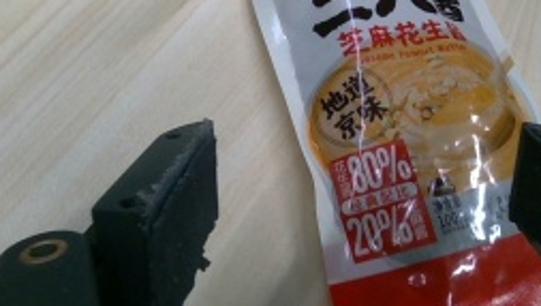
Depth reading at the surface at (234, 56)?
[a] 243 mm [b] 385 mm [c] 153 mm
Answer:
c
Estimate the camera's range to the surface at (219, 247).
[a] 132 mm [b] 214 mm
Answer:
a
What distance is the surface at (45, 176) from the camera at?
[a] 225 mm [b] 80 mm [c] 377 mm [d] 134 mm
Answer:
d
